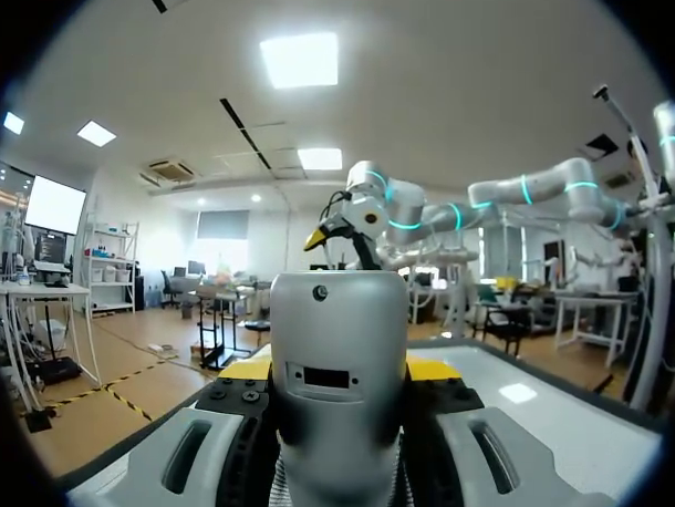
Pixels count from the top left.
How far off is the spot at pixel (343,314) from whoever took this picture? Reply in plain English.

Close to 7 cm.

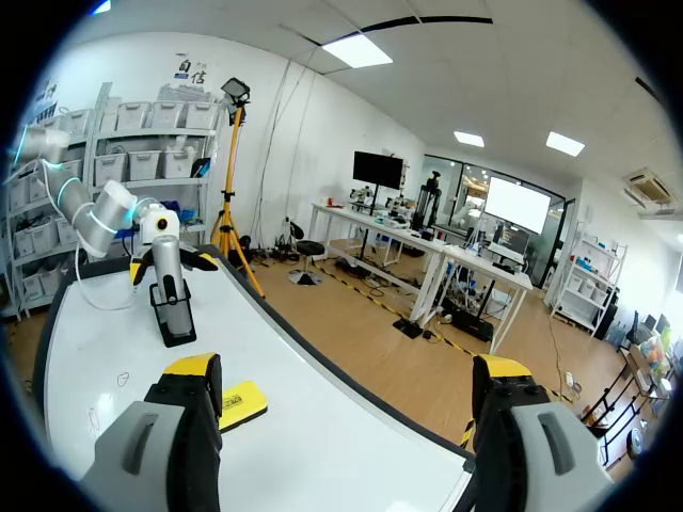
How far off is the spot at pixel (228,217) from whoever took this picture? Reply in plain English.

Close to 177 cm.

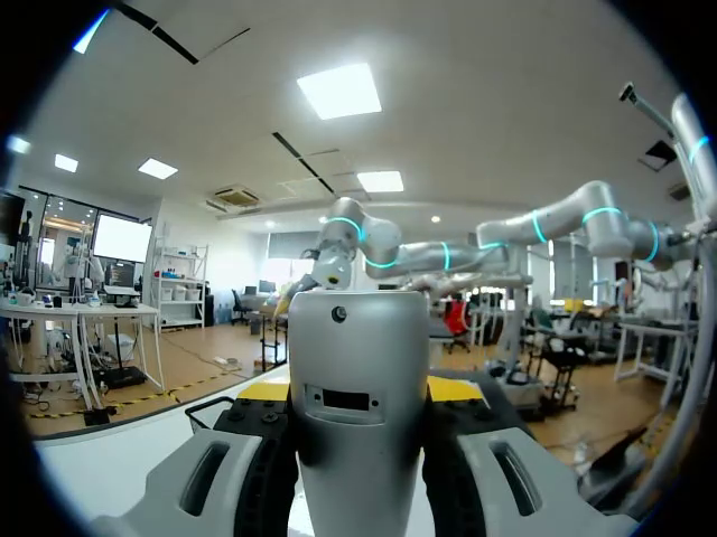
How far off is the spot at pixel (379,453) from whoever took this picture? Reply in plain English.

Close to 7 cm.

